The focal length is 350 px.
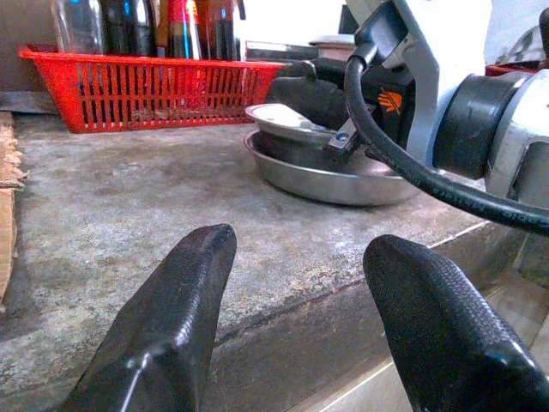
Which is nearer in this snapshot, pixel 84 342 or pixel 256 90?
pixel 84 342

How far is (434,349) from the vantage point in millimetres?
65

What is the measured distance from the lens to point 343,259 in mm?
198

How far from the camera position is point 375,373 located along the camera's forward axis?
23.9 centimetres

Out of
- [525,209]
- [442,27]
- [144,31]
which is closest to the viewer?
[525,209]

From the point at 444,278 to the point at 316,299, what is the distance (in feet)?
0.338

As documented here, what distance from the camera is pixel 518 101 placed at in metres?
0.137

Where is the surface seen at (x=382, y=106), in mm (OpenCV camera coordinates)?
(61, -57, 196)

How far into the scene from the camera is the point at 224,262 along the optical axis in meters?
0.092

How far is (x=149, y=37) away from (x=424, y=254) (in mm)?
468

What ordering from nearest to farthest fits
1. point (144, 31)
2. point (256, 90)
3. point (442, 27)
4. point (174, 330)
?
point (174, 330)
point (442, 27)
point (144, 31)
point (256, 90)

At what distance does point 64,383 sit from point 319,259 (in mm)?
128

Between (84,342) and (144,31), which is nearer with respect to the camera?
(84,342)

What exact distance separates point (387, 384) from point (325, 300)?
0.139 m

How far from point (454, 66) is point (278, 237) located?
0.128 meters

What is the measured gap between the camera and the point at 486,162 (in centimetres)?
15.1

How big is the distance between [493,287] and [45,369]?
35.7cm

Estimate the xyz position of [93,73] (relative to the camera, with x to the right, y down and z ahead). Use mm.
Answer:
(-196, -145, 374)

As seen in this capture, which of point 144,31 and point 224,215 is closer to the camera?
point 224,215

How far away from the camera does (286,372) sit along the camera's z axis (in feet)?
0.574

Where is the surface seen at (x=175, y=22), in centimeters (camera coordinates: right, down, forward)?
(-12.7, -23.6, 44.2)

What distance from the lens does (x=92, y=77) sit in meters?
0.377

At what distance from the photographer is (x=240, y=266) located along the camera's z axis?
0.606ft
